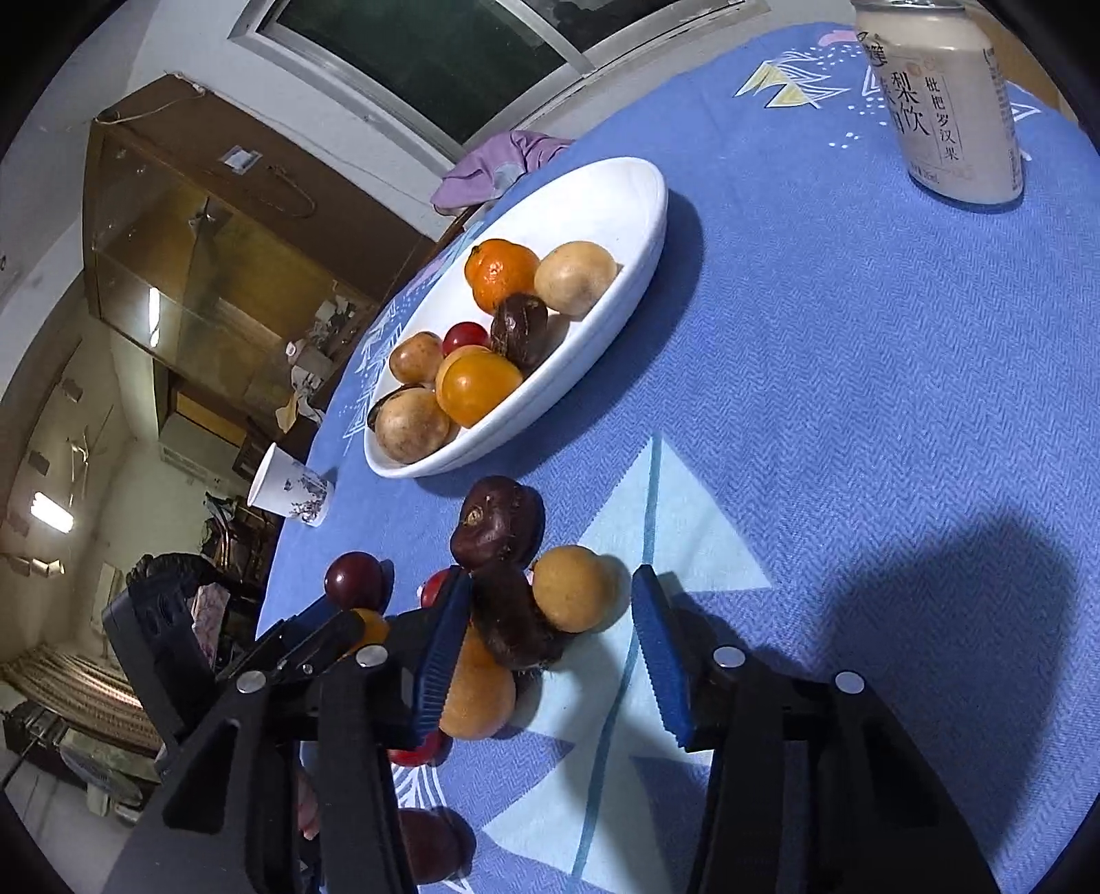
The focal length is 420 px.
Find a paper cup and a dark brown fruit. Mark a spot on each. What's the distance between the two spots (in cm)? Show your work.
Paper cup: pixel (284, 488), depth ≈ 36.6 cm
Dark brown fruit: pixel (521, 333), depth ≈ 19.5 cm
Difference in the image plane ≈ 27.0 cm
Depth difference = 36.6 - 19.5 = 17.1 cm
Distance = √(difference in the image plane² + depth difference²) = √(27.0² + 17.1²) = 32.0 cm
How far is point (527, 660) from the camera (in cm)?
12.4
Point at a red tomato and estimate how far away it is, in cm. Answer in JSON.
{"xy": [464, 333], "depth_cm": 24.2}
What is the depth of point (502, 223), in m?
0.315
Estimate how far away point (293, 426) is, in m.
1.464
